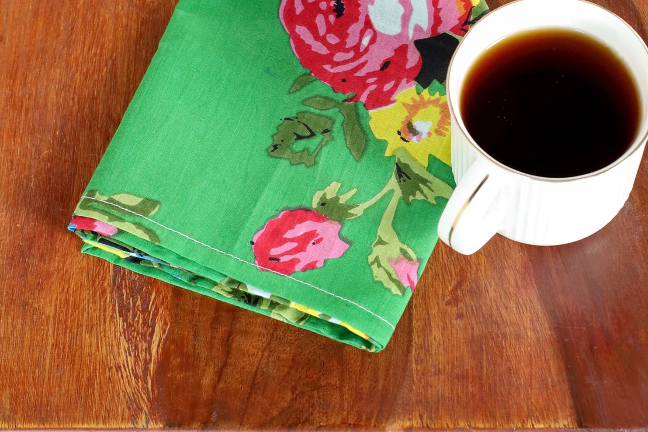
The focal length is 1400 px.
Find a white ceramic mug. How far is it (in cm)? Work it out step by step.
Position in the image: (526, 192)
Endpoints: (470, 253), (586, 2)
Size in pixels = sqrt((586 - 470)**2 + (253 - 2)**2) = 277 px
Physical size ~ 10.5 cm
Distance from the camera = focal length * physical size / size in pixels = 1400 * 10.5 / 277 = 53.1 cm
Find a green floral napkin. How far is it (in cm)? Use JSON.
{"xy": [299, 123], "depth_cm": 58.6}
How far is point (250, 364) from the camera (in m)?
0.57
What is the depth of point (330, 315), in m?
0.56
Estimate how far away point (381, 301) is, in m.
0.56
